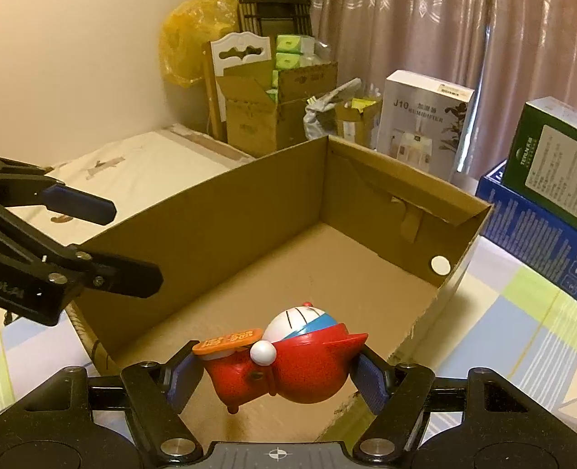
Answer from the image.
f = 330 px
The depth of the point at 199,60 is 129.1 cm.
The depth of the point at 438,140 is 47.7 cm.
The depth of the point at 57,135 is 124.5 cm.
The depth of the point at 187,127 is 160.9 cm.
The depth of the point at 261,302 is 35.2 cm.
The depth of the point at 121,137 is 146.7 cm.
